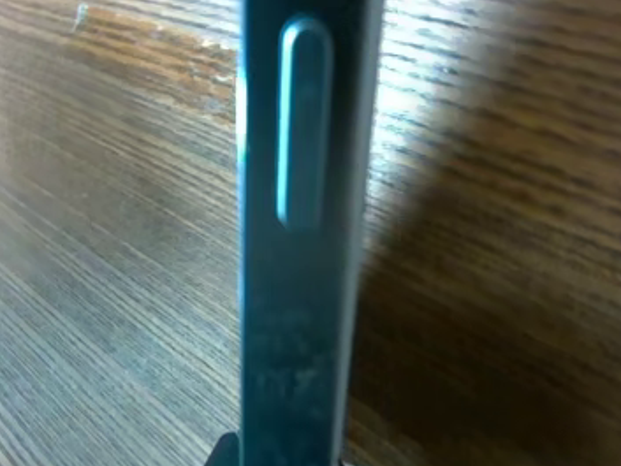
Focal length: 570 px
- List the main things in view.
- A dark narrow device, a wood-grain surface
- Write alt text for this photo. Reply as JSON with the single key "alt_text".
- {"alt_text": "Blurry close-up of a dark, narrow object with a long raised button, above a brown wood-grain surface."}
- Guess how far the long side button at pixel (306, 122) is from the lens.
- 4.9 cm
- Between the spot at pixel (208, 405) and the spot at pixel (430, 282), which is nearer the lens?
- the spot at pixel (430, 282)
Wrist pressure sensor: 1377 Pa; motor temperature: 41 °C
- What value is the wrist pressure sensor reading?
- The wrist pressure sensor is reading 1377 Pa.
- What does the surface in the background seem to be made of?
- It seems to be made of wood, or something with a wood-grain finish.
